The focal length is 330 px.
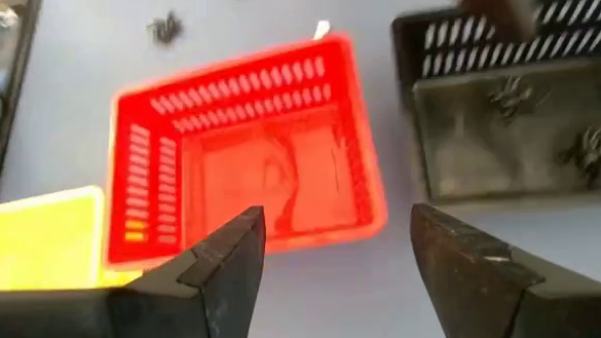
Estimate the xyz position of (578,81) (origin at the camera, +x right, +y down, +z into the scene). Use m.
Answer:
(0.170, -0.053, 0.199)

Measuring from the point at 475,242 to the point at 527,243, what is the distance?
14.1 cm

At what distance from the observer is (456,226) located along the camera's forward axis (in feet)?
0.28

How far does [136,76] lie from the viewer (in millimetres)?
290

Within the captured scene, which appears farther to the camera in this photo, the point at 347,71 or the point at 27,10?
the point at 27,10

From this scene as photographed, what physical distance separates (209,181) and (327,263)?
101 mm

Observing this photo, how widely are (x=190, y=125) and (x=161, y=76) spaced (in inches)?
2.79

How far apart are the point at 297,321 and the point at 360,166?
100mm

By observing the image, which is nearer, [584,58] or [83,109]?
[584,58]

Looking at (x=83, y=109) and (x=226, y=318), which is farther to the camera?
(x=83, y=109)

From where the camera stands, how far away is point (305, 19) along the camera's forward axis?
0.27 metres

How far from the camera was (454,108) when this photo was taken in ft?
0.70

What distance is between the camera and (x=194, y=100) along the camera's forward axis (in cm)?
22.0

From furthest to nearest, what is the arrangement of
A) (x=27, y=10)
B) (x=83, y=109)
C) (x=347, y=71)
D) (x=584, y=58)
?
1. (x=27, y=10)
2. (x=83, y=109)
3. (x=584, y=58)
4. (x=347, y=71)

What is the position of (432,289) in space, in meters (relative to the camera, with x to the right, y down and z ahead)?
(0.036, 0.033, 0.091)

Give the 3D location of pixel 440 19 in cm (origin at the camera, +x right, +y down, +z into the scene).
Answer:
(7.6, -8.2, 18.0)

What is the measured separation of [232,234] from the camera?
0.08 m

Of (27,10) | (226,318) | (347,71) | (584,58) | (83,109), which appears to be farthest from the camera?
(27,10)

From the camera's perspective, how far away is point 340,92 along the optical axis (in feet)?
0.71

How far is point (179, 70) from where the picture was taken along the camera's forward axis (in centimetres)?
28.0

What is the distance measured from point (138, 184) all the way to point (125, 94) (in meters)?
0.06

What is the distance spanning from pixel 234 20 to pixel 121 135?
5.53 inches

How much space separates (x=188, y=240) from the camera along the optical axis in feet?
0.75
